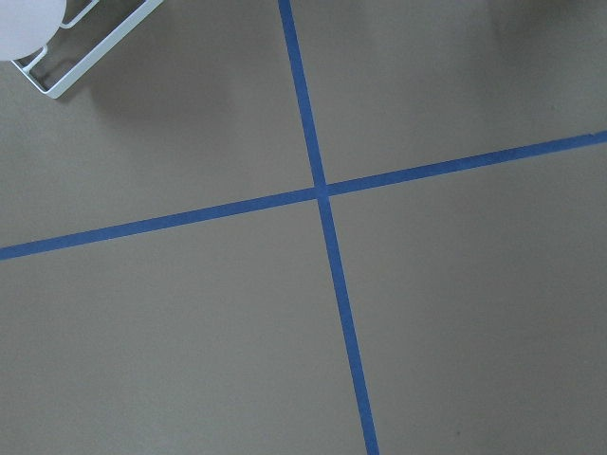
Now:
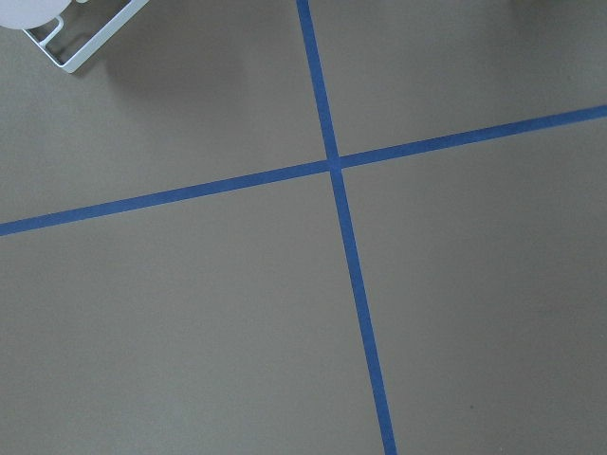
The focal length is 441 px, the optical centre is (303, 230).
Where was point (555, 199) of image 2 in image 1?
[539, 227]
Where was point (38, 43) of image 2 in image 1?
[22, 68]
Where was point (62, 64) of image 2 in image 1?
[46, 90]
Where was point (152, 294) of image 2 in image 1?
[137, 322]
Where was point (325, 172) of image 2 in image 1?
[313, 200]
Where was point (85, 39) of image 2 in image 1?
[70, 64]
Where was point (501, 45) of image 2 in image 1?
[486, 75]
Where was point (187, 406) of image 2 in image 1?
[173, 435]
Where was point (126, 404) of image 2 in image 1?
[111, 434]
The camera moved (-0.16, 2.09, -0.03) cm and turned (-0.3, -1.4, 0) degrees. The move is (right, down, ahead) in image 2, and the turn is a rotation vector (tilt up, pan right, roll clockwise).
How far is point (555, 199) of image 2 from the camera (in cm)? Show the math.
Match in image 1: (539, 227)
Lens distortion: small
Corrected for the turn = (539, 227) rotated by (0.3, 1.4, 0) degrees = (553, 225)
Parallax in y = 225 − 199 = 26 px
Pixels from centre = 225 − 230 = -5 px
Depth = (focal length × move down − pixels from centre × move ahead) / parallax = (441 × 2.09 − (-5) × (-0.03)) / 26 = (921.69 − 0.15) / 26 = 921.54 / 26 = 35.4 cm
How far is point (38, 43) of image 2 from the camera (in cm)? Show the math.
Match in image 1: (22, 68)
Lens distortion: small
Corrected for the turn = (22, 68) rotated by (0.3, 1.4, 0) degrees = (36, 68)
Parallax in y = 68 − 43 = 25 px
Pixels from centre = 68 − 230 = -162 px
Depth = (focal length × move down − pixels from centre × move ahead) / parallax = (441 × 2.09 − (-162) × (-0.03)) / 25 = (921.69 − 4.86) / 25 = 916.83 / 25 = 36.7 cm
